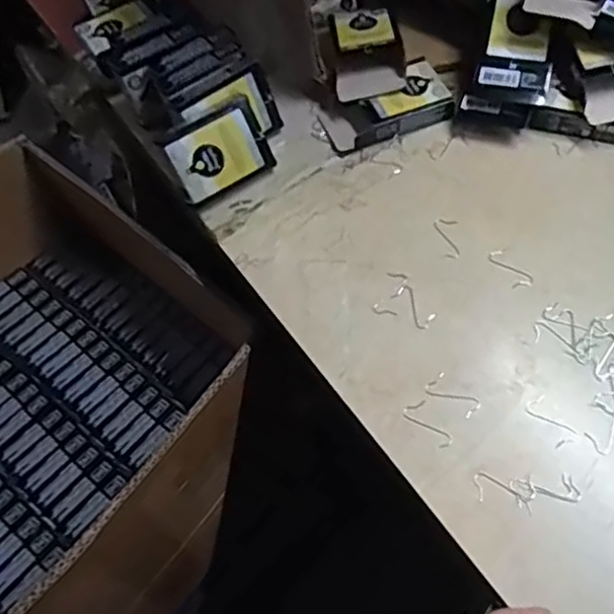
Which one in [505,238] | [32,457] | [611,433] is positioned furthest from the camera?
[32,457]

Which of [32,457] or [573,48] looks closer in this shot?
[573,48]

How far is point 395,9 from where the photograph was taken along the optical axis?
57.5 centimetres

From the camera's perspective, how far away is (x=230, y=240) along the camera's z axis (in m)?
0.493

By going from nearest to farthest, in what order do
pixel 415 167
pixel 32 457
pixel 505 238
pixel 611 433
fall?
pixel 611 433
pixel 505 238
pixel 415 167
pixel 32 457

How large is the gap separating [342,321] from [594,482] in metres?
0.189

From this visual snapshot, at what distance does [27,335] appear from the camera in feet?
2.242

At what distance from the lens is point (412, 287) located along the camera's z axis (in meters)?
0.446

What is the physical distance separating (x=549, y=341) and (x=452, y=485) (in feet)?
0.389

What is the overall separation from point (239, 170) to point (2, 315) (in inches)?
13.26

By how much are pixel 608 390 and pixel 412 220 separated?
18.5 cm

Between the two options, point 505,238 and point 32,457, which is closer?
point 505,238

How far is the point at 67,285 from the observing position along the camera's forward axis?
706 mm

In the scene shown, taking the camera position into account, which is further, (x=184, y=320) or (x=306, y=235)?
(x=184, y=320)

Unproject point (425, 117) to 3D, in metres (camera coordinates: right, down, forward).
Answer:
(0.096, -0.150, 0.519)

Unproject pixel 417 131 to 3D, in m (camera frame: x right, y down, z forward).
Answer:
(0.091, -0.140, 0.523)

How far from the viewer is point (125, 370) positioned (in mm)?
645

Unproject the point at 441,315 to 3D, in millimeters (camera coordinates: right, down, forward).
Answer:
(92, 6, 432)

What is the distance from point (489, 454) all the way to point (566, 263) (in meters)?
0.153

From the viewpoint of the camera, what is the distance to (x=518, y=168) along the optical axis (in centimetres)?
49.2

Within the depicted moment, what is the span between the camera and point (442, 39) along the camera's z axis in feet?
1.874

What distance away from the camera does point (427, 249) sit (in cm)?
46.1

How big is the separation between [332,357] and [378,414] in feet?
0.163
